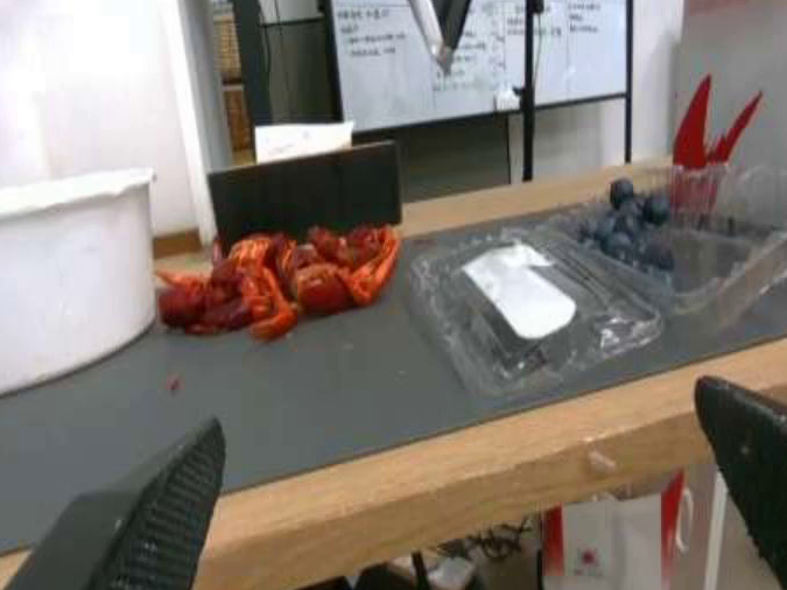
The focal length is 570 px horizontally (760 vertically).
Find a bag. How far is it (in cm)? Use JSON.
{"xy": [605, 546], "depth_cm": 109.9}
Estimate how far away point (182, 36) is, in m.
0.741
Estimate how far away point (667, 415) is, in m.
0.247
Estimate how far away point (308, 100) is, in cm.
272.7
